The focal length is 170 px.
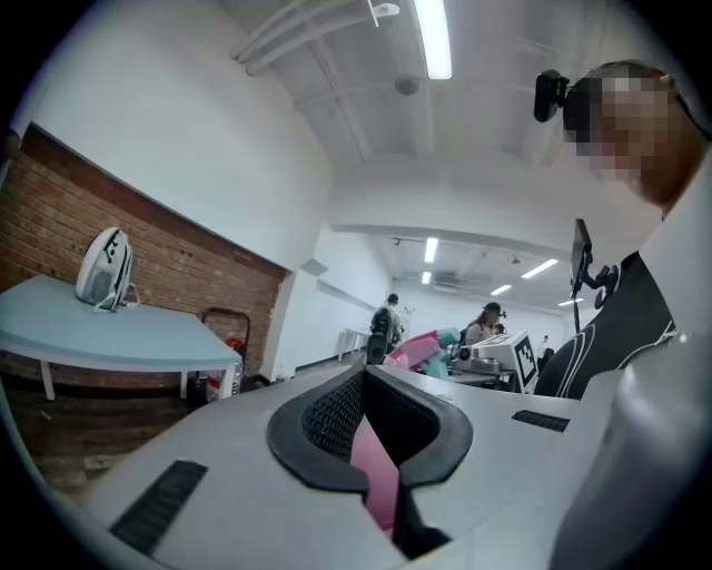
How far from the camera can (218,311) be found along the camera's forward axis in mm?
1243

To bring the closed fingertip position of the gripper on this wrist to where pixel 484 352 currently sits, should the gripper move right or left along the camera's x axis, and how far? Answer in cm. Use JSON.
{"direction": "right", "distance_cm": 16.2}

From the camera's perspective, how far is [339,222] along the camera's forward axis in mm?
2025

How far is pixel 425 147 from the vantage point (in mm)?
1711

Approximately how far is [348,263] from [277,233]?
5.728 feet

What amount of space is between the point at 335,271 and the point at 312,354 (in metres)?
1.521

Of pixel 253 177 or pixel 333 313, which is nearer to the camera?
pixel 253 177

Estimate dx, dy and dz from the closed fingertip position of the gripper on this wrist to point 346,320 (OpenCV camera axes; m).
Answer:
(-0.291, 0.793, 3.749)

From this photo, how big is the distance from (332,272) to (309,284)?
616 mm

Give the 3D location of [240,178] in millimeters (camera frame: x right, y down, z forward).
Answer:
(-995, -891, 1109)

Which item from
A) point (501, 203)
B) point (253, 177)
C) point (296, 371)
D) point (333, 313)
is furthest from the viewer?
point (333, 313)

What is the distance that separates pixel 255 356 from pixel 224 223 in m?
1.462

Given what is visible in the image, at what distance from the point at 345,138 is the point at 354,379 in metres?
2.493

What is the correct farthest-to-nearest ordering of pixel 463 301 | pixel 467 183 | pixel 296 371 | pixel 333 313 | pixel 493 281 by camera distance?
pixel 463 301 → pixel 493 281 → pixel 333 313 → pixel 296 371 → pixel 467 183

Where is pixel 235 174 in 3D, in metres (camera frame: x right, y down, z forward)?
(-1.016, -0.905, 1.051)

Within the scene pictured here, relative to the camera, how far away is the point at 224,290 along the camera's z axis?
50.79 inches

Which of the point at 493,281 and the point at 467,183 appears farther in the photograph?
the point at 493,281

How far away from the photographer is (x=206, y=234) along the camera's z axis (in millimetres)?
1059

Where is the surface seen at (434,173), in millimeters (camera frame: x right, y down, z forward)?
(937, -1374, 1756)

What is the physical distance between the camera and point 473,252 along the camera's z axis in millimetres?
3647

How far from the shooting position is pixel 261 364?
1772 millimetres

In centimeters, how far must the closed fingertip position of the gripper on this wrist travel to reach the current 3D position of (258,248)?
168.1

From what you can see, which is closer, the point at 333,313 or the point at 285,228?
the point at 285,228

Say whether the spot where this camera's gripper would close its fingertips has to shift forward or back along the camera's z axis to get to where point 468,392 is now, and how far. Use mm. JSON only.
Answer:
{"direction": "back", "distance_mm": 43}

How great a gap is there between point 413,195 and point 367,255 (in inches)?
91.27

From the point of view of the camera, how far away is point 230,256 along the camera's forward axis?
130.6 centimetres

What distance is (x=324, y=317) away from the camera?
9.760 ft
